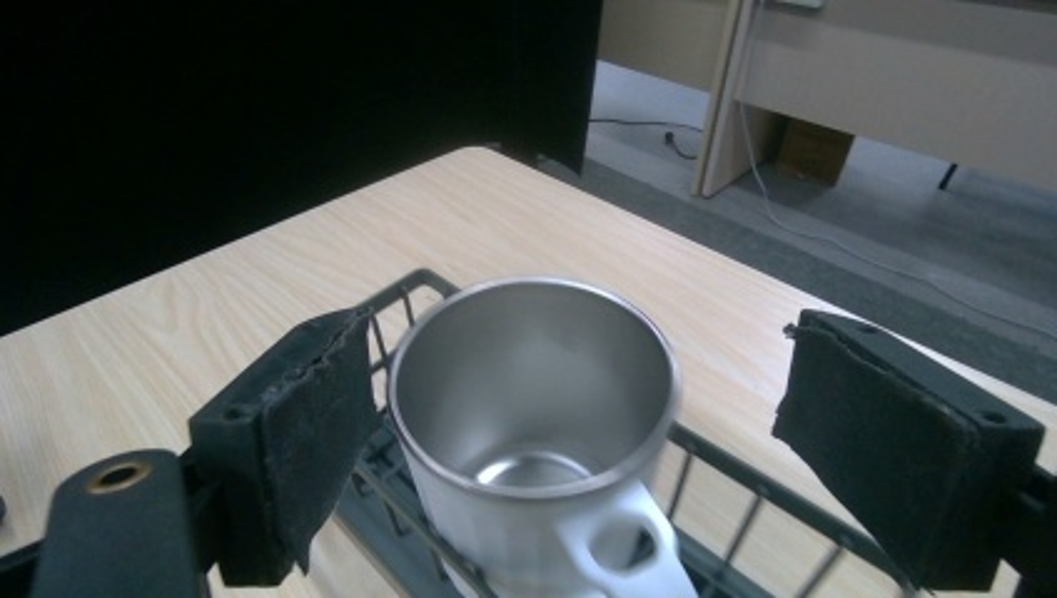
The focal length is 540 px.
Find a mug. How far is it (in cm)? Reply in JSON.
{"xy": [537, 412], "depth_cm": 22.5}
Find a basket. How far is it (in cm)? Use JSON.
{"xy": [761, 482], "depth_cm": 18.3}
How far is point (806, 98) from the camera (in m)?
1.45
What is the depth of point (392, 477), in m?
0.27
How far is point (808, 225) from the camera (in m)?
1.69
